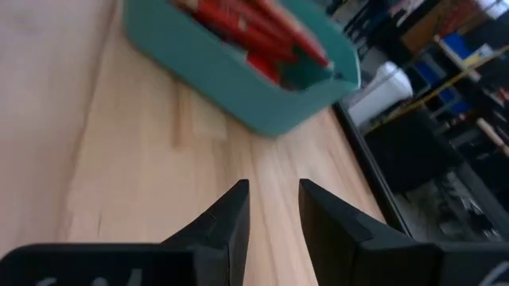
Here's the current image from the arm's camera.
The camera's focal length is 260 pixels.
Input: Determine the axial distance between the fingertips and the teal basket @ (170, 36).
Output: around 186 mm
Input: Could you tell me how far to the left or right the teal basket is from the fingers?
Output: left 95 mm
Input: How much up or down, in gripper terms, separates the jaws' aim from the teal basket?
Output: up 67 mm
